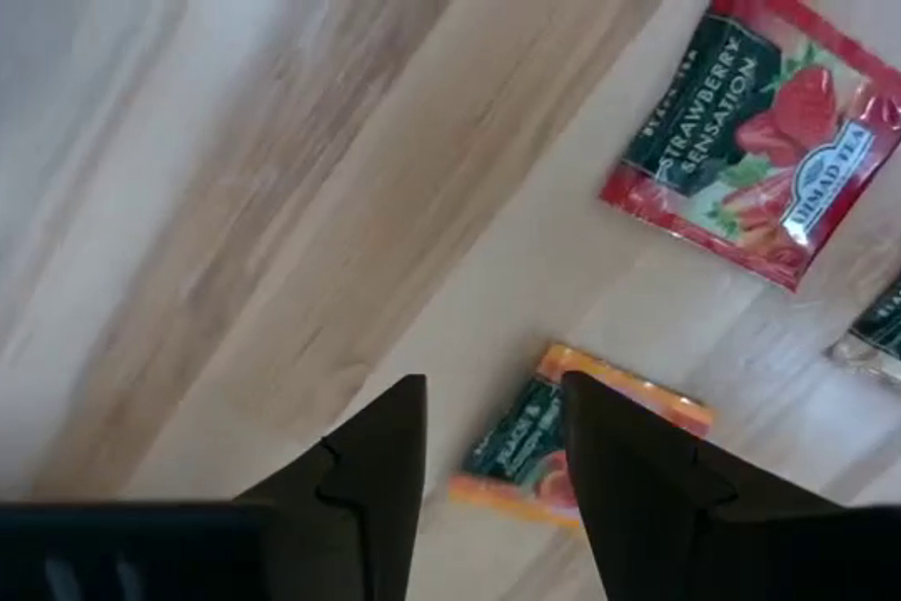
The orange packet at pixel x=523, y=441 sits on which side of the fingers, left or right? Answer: Right
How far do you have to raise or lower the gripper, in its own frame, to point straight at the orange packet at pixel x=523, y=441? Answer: 53 mm down
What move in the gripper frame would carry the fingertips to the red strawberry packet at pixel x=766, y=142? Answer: 79 mm right / 47 mm up / 62 mm forward
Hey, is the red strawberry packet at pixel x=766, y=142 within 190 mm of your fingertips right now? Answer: Yes
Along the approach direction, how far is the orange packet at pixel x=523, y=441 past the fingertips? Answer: Around 64 mm
